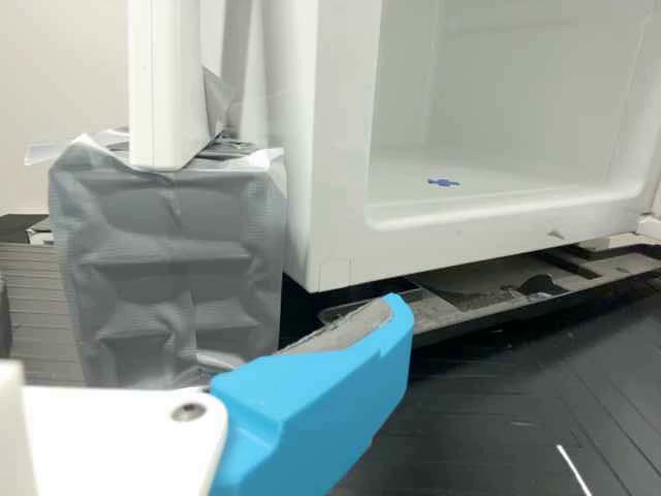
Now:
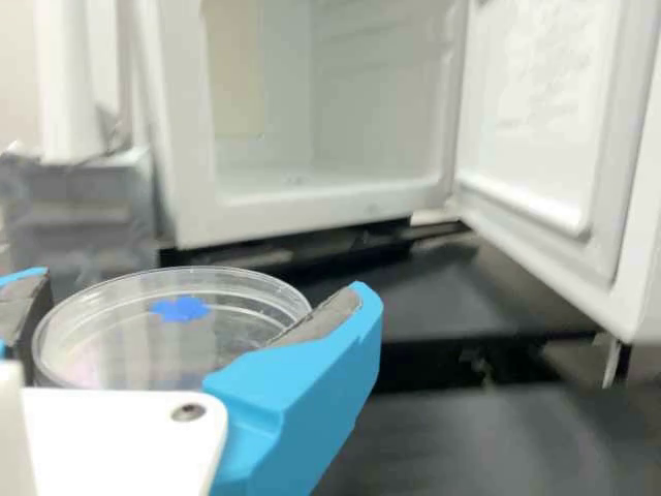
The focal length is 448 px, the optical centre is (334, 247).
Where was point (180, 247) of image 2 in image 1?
[310, 288]
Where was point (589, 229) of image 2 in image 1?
out of view
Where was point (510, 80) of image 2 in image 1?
out of view
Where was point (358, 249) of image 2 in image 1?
[552, 299]
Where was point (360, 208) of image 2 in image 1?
[539, 230]
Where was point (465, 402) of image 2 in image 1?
out of view
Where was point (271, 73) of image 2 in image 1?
[389, 32]
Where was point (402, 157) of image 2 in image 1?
[573, 153]
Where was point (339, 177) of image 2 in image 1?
[483, 175]
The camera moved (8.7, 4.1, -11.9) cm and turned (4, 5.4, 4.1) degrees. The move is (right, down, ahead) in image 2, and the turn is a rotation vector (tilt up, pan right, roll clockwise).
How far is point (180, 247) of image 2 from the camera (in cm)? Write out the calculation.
Match in image 1: (310, 288)
Lens distortion: small
Without the rotation = (310, 288) rotated by (-4, -5.4, -4.1) degrees = (271, 323)
Shift in x = 271 − 180 = 91 px
Pixels from centre = 271 − 334 = -63 px
Depth = (focal length × move right − pixels from centre × move ahead) / shift = (448 × 8.7 − (-63) × (-11.9)) / 91 = (3897.6 − 749.7) / 91 = 3147.9 / 91 = 34.6 cm
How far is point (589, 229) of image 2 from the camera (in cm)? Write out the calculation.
Match in image 1: out of view, so can't triangulate
Depth by eye ≈ 24.8 cm
